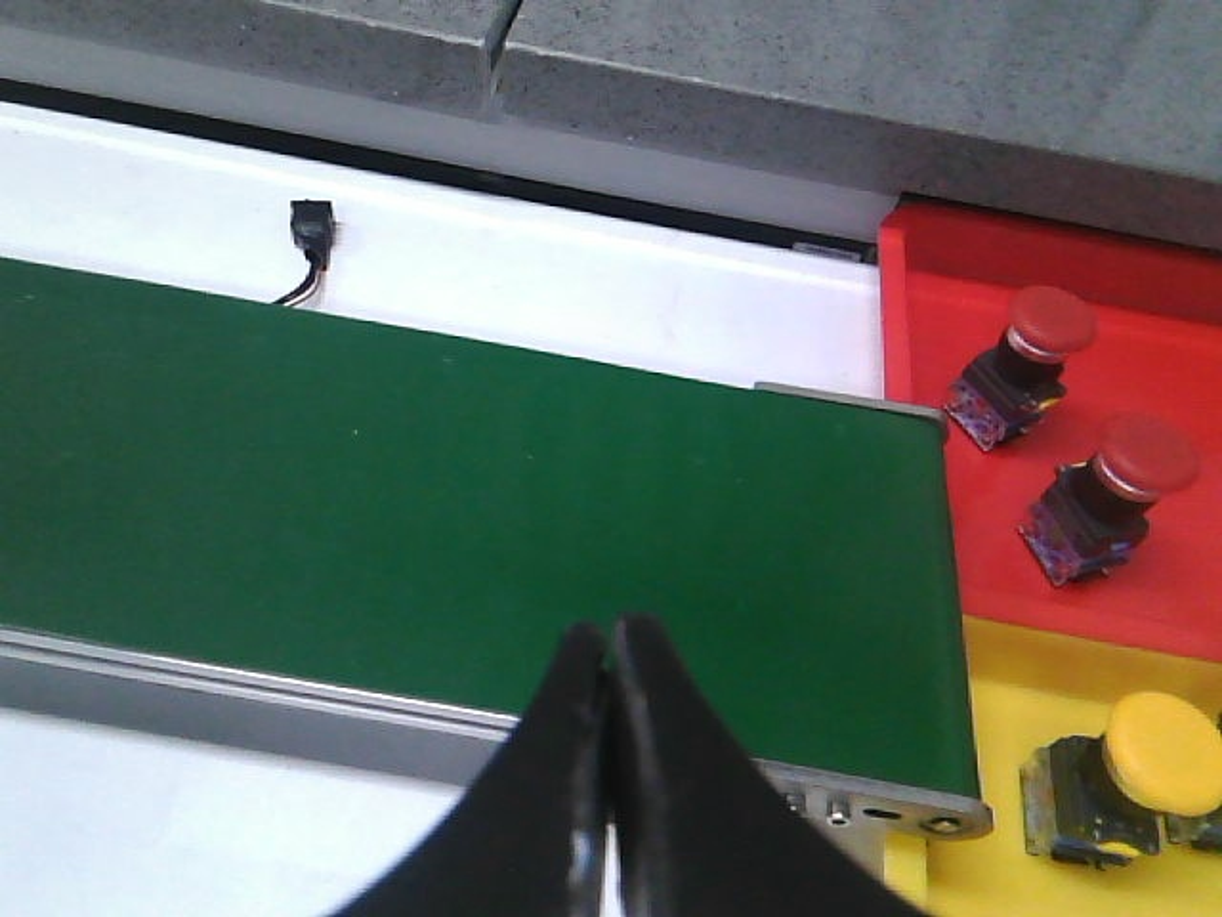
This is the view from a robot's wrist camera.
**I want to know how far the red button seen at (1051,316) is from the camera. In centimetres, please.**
40.6 cm

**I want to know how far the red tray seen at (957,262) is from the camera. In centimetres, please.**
52.2 cm

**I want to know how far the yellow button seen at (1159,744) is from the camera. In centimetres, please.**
29.1 cm

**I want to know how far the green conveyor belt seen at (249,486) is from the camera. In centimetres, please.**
32.5 cm

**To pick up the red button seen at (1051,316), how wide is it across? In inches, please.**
1.4 in

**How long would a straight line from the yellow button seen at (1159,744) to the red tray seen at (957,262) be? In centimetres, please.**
30.0 cm

